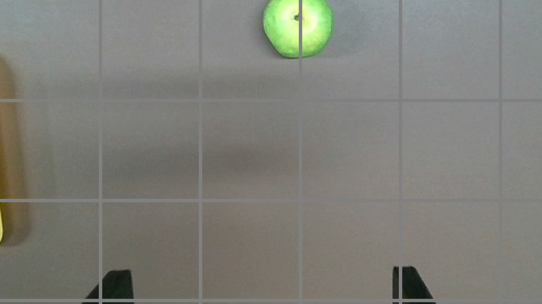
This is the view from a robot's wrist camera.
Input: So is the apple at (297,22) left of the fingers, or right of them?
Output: Right
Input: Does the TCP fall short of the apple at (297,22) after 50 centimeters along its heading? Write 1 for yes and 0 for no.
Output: 0
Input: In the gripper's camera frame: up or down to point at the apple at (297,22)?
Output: Up
